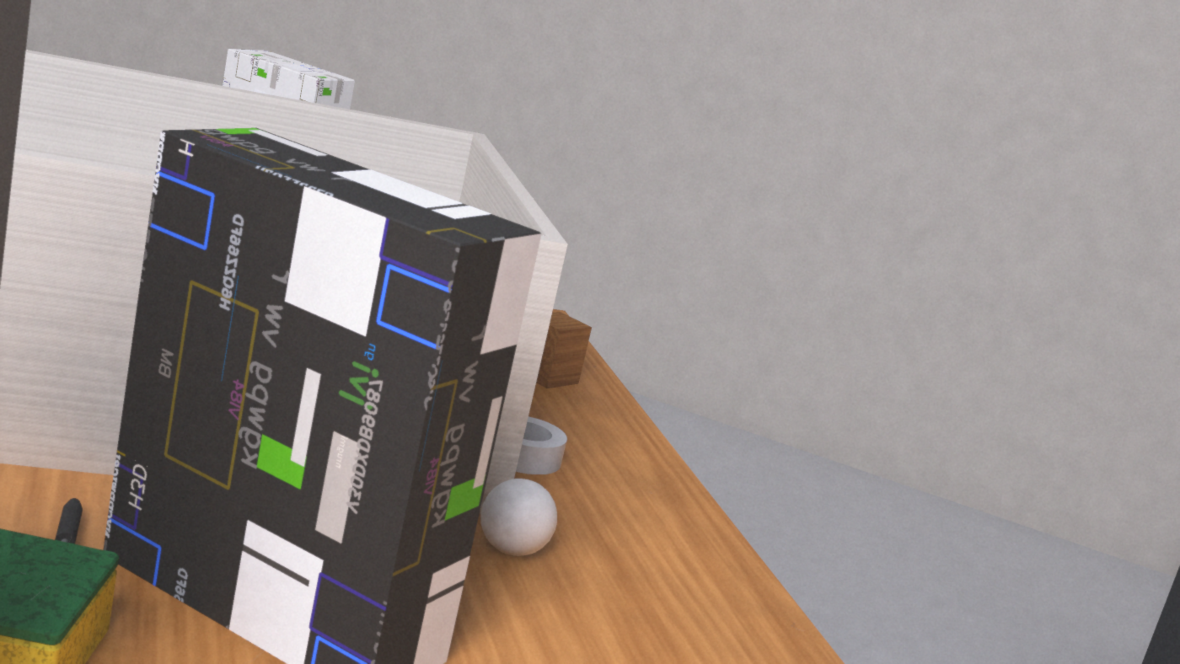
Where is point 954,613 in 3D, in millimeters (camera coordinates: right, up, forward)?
(766, -591, 2945)

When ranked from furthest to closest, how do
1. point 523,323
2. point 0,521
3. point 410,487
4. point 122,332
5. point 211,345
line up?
point 523,323, point 122,332, point 0,521, point 211,345, point 410,487

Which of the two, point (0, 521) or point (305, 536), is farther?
point (0, 521)

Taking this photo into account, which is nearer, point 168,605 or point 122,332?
point 168,605

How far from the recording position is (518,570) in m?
0.77

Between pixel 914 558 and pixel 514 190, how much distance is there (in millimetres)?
2492

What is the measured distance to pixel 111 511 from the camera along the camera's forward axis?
0.68m

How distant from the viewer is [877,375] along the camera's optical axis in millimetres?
3585

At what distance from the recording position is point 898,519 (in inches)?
133.02

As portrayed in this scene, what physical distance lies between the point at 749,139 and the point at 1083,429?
109.4 cm

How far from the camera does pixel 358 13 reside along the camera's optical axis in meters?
3.89

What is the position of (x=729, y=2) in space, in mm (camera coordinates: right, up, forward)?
(351, 830, 3525)

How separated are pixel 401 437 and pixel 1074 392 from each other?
311.6 centimetres

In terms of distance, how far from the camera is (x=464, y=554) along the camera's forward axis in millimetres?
641

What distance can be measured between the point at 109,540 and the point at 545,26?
124.49 inches

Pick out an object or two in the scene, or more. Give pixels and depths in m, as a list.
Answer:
- plug [69, 522]: 0.689 m
- block [563, 351]: 1.059 m

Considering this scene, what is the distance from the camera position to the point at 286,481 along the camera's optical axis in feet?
2.02

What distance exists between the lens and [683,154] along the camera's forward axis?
3646 millimetres
